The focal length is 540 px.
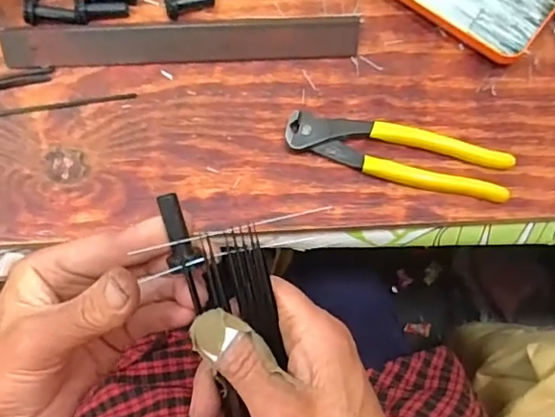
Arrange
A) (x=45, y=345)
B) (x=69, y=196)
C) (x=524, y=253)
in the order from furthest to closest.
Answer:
(x=524, y=253) > (x=69, y=196) > (x=45, y=345)

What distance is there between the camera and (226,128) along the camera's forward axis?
41.5 centimetres

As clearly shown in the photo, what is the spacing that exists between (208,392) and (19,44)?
1.029 ft

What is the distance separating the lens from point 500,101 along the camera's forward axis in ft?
1.387

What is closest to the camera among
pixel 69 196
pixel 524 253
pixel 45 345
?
pixel 45 345

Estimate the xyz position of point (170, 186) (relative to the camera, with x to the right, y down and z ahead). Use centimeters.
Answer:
(-7.9, -1.5, 40.4)

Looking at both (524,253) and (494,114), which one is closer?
(494,114)

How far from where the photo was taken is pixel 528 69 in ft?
1.406

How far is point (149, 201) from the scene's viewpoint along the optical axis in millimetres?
401

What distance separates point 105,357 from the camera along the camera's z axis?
0.299m

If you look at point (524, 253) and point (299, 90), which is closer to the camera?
point (299, 90)

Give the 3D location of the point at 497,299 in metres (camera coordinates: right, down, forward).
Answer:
(0.453, 0.190, 1.088)

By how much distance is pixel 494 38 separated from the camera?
16.63 inches

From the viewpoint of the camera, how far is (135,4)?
1.466 ft

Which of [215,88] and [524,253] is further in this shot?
[524,253]

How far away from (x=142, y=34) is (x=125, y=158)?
0.316ft

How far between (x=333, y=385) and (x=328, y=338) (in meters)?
0.022

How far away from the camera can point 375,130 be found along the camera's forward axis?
404 mm

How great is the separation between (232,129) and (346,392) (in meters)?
0.235

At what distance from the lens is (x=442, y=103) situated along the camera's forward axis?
42.2 centimetres

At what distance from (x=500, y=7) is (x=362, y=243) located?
0.698ft

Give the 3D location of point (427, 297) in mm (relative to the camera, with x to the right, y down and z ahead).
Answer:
(324, 195, 1143)

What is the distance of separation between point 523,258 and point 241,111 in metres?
0.858
